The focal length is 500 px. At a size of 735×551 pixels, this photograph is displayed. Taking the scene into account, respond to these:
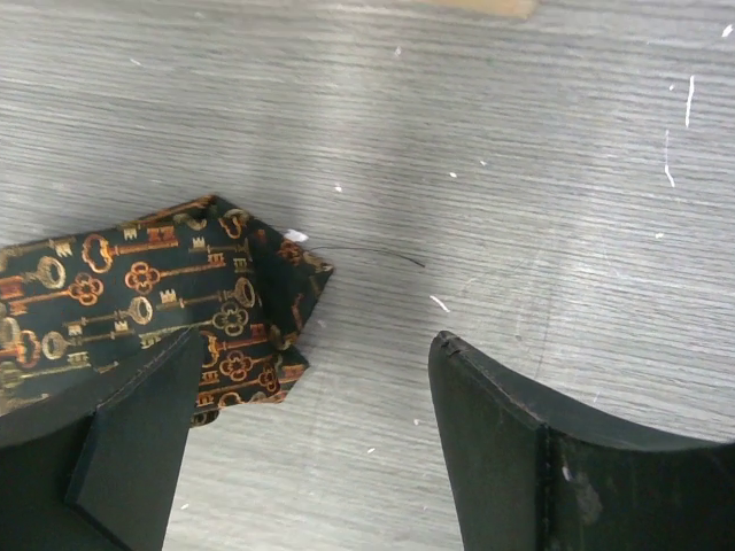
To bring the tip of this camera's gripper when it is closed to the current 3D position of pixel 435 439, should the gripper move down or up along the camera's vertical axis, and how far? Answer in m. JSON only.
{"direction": "down", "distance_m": 0.049}

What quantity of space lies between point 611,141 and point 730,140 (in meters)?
0.04

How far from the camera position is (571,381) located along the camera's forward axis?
204mm

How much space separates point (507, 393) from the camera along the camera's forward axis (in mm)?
97

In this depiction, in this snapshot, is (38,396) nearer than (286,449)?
Yes

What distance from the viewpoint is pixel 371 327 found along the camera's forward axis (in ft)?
0.67

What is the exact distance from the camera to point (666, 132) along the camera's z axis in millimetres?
189

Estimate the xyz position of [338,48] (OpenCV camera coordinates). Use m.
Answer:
(-0.012, -0.087, 0.190)

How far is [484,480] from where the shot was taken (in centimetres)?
10.2

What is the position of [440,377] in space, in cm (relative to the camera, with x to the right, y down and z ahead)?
(1.9, 2.8, 13.7)

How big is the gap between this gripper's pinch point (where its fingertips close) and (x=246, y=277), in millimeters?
40

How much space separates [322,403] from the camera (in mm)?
211

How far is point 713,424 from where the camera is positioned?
0.20 m

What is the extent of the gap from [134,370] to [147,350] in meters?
0.02

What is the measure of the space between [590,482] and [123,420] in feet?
0.25

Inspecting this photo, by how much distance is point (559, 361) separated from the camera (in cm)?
20.3

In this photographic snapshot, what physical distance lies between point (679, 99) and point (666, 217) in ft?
0.14

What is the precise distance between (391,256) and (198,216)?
0.08m

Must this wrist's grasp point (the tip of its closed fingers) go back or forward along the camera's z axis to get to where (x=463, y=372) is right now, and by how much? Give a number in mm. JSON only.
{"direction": "back", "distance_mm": 32}

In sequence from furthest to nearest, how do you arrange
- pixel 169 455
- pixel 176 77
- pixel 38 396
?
pixel 176 77
pixel 38 396
pixel 169 455

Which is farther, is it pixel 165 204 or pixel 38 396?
pixel 165 204

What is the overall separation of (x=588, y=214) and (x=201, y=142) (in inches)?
6.04

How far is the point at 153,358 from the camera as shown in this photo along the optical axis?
111mm

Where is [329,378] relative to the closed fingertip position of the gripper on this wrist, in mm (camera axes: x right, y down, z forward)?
(1, 23, 61)

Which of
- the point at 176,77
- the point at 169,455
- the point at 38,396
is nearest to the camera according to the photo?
the point at 169,455

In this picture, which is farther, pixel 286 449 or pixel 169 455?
pixel 286 449

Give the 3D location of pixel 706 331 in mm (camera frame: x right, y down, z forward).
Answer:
(127, 21, 198)
